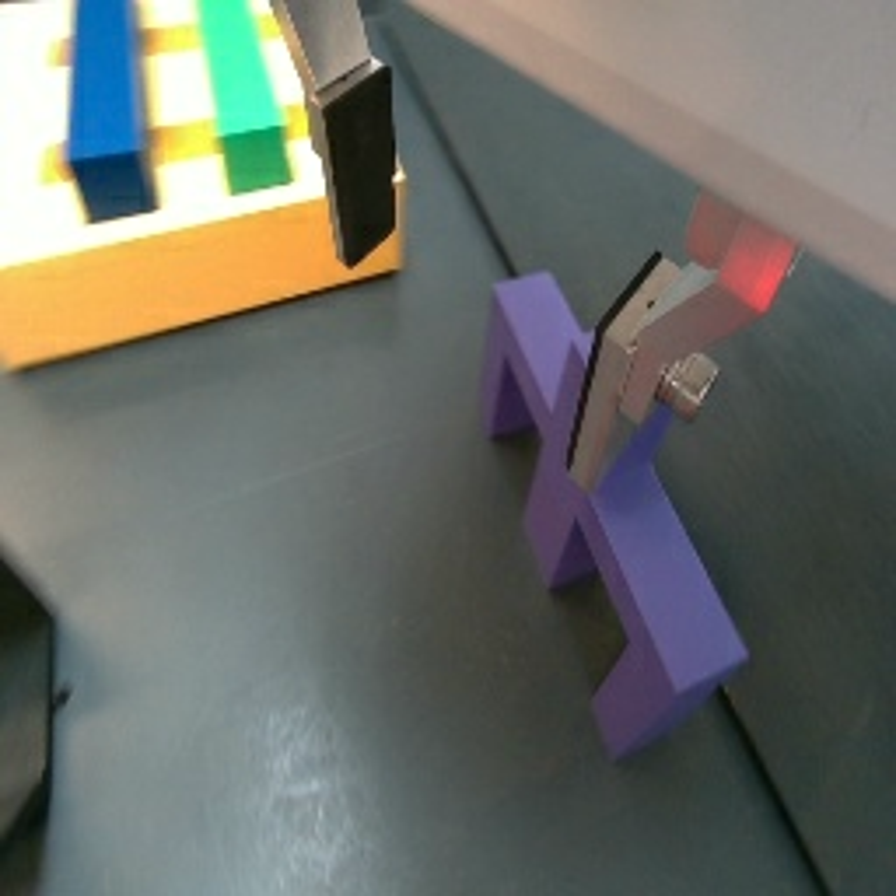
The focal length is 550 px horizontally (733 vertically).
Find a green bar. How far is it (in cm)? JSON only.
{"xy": [250, 124], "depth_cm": 28.7}
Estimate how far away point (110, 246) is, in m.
0.28
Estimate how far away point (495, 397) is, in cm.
28.7
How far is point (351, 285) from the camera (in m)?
0.35
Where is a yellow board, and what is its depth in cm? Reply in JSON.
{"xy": [71, 285], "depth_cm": 28.4}
